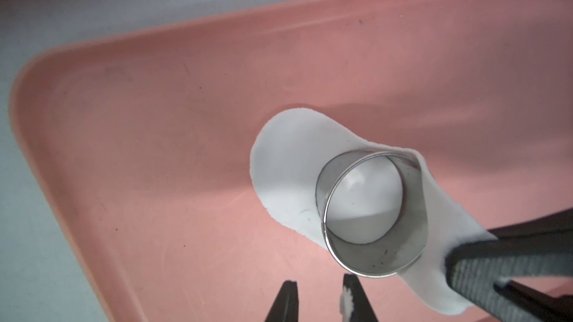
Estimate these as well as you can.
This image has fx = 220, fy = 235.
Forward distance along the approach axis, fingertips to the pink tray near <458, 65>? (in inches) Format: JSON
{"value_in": 4.0}
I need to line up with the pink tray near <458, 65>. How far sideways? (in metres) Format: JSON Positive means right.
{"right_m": 0.105}
